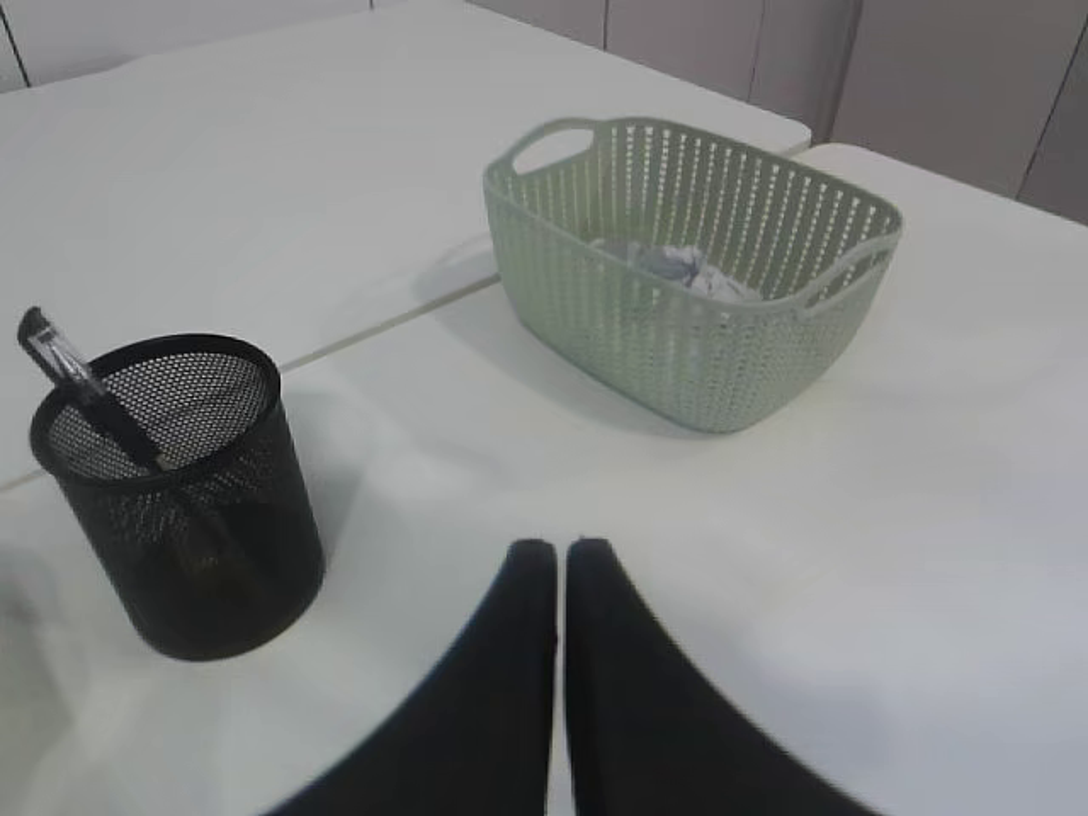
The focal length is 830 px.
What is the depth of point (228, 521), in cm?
29.6
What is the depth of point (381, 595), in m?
0.36
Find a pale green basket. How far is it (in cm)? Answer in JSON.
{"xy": [803, 237], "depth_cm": 49.0}
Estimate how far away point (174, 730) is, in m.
0.31
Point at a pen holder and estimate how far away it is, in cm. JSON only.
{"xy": [206, 544], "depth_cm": 29.7}
